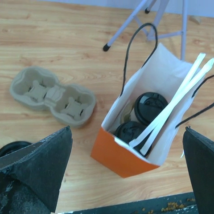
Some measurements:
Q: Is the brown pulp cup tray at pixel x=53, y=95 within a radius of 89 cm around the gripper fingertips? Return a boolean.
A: true
